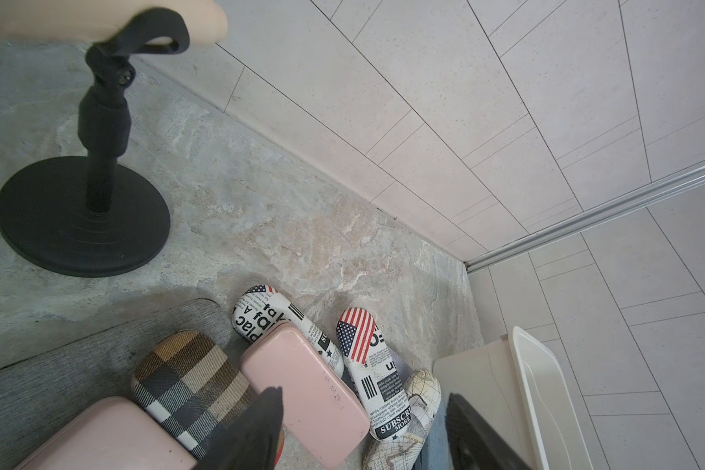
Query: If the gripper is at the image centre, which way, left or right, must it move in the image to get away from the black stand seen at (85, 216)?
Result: right
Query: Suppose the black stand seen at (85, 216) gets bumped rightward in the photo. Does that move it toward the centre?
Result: yes
